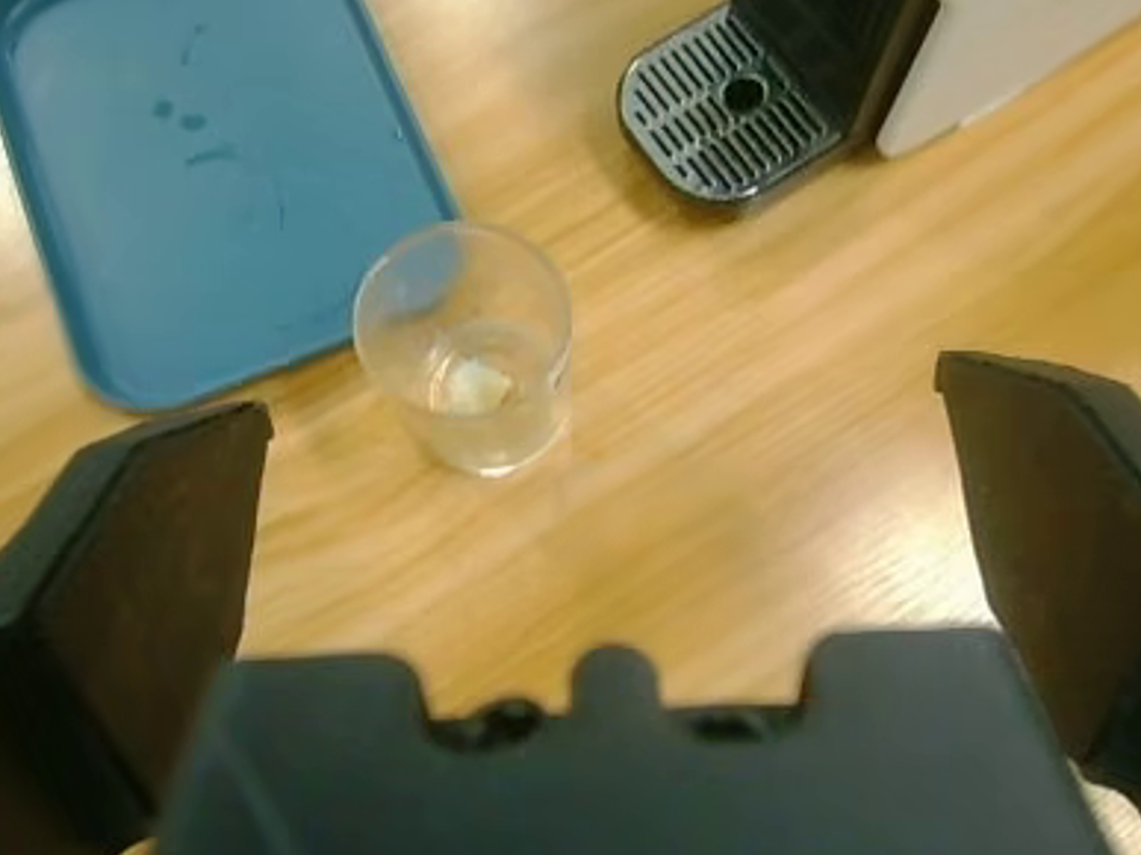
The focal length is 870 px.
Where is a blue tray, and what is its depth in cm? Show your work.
Pixel: (222, 160)
Endpoints: (28, 214), (392, 79)
Size in pixels = √((392 − 28)² + (214 − 79)²) = 388 px
True size ≈ 17.1 cm
Depth = focal length × true size ÷ size in pixels = 870 × 17.1 ÷ 388 = 38.3 cm
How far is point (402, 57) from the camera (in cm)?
41.1
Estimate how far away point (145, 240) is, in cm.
38.5
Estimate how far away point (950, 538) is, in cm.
35.6
